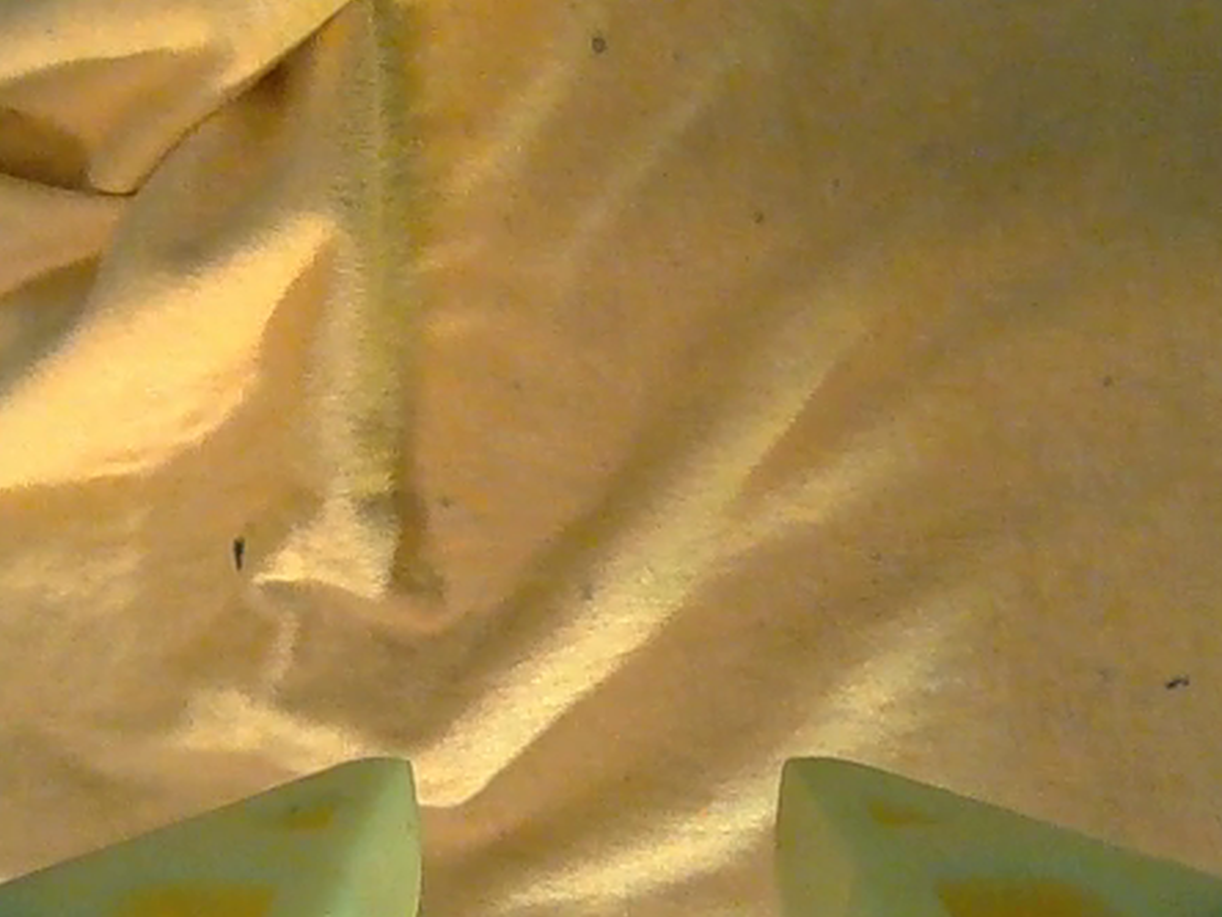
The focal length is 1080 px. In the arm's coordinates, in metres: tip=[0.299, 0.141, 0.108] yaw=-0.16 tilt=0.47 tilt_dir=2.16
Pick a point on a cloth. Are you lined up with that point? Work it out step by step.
Cloth: at (595, 282)
Going straight down, the gripper lands at: (778, 542)
Error right in the image: about -0.032 m
Error up in the image: about 0.045 m
Image right, in the arm's axes = (cos(yaw), sin(yaw)) = (cos(-0.16), sin(-0.16)) = (0.987, -0.159)
Image up, in the arm's axes = (-sin(yaw), cos(yaw)) = (0.159, 0.987)
Move = error right * image right + error up * image up = -0.032 * (0.987, -0.159) + 0.045 * (0.159, 0.987) = (-0.024, 0.050) m
New position = tip + move = (0.299, 0.141) + (-0.024, 0.050) = (0.275, 0.191) m
Length of the move = sqrt((-0.024)^2 + 0.050^2) = 0.055 m
Lined up (within 0.02 m)? 0.055 >= 0.02, so no
